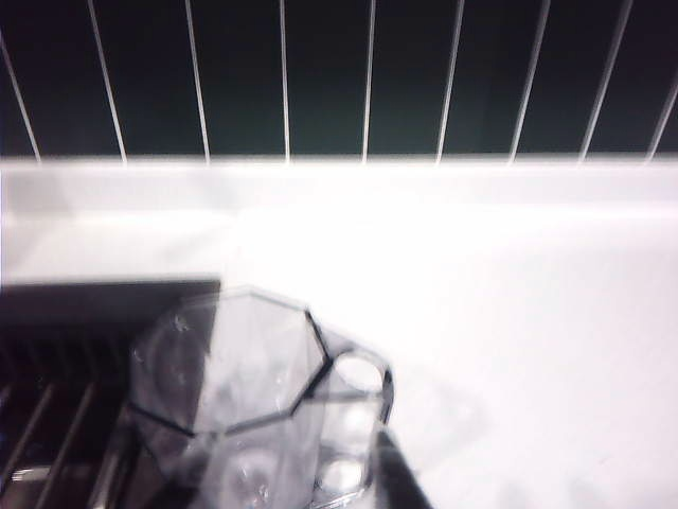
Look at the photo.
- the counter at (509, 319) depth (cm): 36.9
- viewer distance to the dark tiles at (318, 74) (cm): 43.9
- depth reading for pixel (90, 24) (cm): 39.9
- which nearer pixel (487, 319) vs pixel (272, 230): pixel (487, 319)
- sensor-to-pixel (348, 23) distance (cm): 42.0
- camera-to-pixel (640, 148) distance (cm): 51.2
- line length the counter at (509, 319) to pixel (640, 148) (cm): 28.5
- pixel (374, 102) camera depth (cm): 45.8
